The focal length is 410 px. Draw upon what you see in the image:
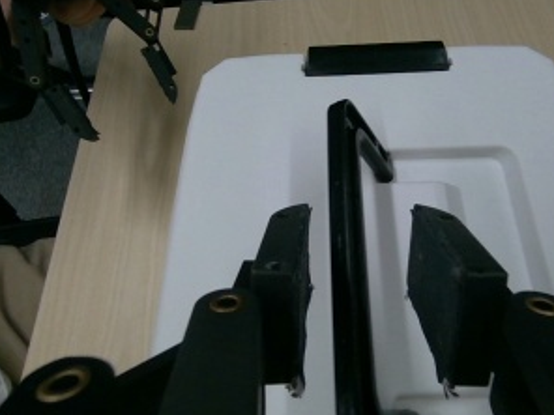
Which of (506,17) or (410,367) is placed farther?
(506,17)

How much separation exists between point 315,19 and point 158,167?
22.6 centimetres

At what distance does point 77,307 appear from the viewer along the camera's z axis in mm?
315

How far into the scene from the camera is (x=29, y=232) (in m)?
0.537

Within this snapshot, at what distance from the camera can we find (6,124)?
4.259 feet

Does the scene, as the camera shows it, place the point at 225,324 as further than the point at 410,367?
No

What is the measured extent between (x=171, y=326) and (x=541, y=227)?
0.142 meters

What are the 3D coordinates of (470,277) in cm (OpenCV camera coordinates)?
(3.3, 1.2, 6.7)

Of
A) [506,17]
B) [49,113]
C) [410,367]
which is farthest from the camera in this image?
[49,113]

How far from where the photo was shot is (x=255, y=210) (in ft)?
0.550

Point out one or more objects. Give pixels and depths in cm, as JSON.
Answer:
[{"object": "raised black handle", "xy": [347, 264], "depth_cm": 9.0}]

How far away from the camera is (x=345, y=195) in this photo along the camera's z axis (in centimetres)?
10.0

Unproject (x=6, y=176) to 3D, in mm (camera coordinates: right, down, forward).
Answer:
(-748, -86, 1212)

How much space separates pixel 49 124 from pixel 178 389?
141.4cm

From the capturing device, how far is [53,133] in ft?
4.133

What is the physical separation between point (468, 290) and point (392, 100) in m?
0.137

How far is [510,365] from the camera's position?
0.187 feet

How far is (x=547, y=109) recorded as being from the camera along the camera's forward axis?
172 mm
